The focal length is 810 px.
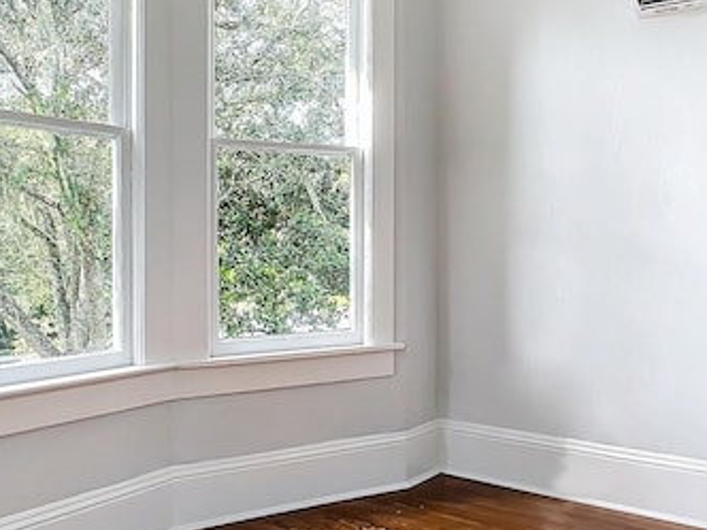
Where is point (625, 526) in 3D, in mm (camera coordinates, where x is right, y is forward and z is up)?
(1069, 3196, -1027)

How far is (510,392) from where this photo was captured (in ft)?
12.3

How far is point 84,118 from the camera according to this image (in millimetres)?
2896

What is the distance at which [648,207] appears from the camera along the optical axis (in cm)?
332

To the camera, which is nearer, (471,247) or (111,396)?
(111,396)

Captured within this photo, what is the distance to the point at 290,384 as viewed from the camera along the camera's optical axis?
3435 mm

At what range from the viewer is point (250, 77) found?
3353mm

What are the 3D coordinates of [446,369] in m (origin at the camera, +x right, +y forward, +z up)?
(0.46, 3.98, -0.51)

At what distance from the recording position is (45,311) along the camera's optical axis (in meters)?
2.80

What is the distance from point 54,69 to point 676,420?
2.70m

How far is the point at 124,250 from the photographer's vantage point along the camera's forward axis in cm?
301

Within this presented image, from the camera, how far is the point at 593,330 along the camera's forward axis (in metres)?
3.49

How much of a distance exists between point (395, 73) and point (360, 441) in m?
1.67

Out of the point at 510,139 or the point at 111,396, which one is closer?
the point at 111,396

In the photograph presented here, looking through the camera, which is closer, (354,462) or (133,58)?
(133,58)

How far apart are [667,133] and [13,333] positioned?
2560 mm

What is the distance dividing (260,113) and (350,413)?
136 cm

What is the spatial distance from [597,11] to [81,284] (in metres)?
2.36

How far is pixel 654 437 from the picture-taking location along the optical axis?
3.32 meters

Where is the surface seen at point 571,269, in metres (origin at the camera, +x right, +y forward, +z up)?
(0.96, 3.55, -0.02)

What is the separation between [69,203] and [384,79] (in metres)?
1.52
